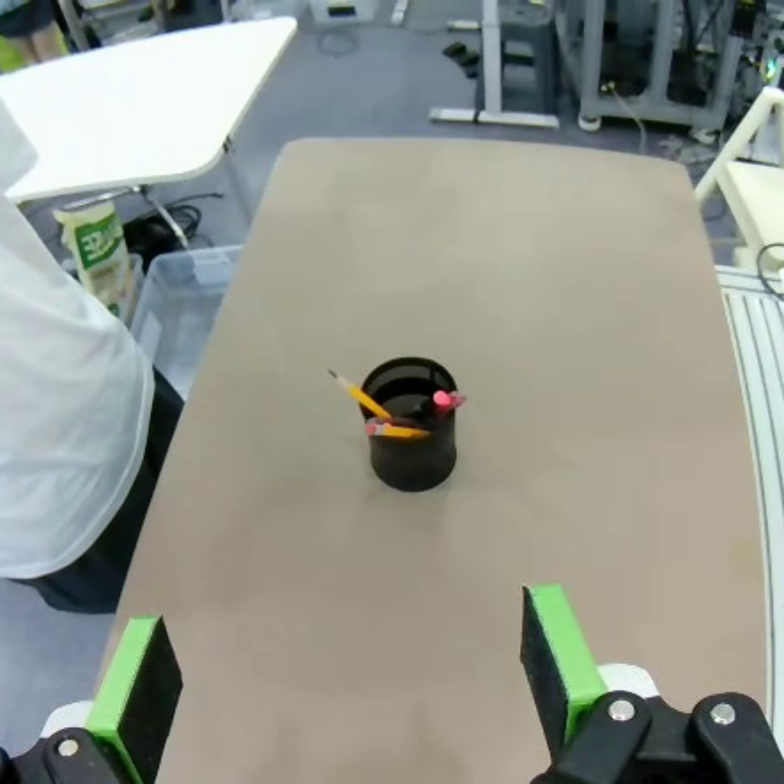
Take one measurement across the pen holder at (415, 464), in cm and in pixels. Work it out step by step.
Physical size ≈ 12.1 cm
Edges: (408, 358), (408, 491)
Size in pixels = 491 − 358 = 133 px
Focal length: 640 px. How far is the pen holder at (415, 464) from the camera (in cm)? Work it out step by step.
Distance = focal length × physical size / size in pixels = 640 × 12.1 / 133 = 58.2 cm
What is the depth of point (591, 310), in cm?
67.2
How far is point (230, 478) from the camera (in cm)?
63.0
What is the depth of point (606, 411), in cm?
60.7
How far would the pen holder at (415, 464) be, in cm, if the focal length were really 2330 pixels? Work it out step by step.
Distance = focal length × physical size / size in pixels = 2330 × 12.1 / 133 = 212.0 cm
